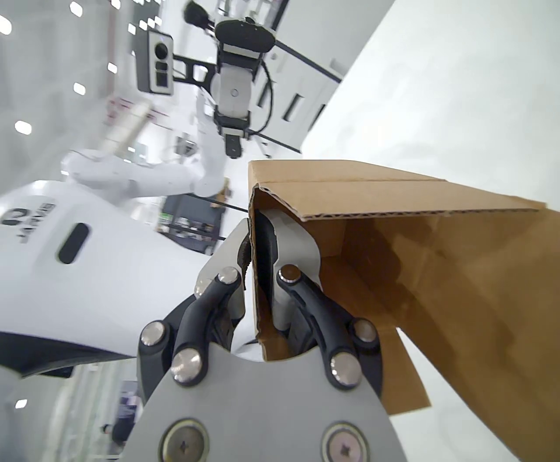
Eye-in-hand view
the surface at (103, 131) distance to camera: 5.79 m.
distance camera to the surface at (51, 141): 4.86 m.
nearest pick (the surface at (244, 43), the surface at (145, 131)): The surface at (244, 43).
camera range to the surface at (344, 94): 0.59 m.
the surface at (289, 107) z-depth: 0.92 m.
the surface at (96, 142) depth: 5.67 m.
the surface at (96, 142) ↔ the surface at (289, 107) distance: 7.11 m.
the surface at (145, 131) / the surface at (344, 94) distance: 7.35 m.
